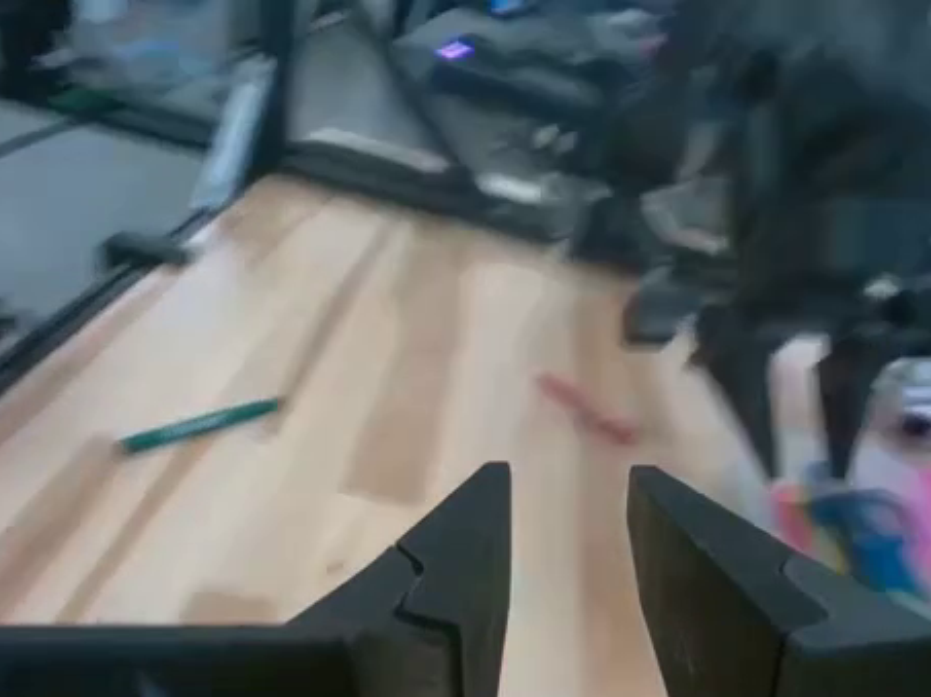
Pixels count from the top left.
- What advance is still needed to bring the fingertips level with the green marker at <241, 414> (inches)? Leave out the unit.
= 10.1
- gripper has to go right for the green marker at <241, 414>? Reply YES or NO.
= NO.
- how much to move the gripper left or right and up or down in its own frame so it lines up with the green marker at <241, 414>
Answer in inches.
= 6.5 left, 4.0 down
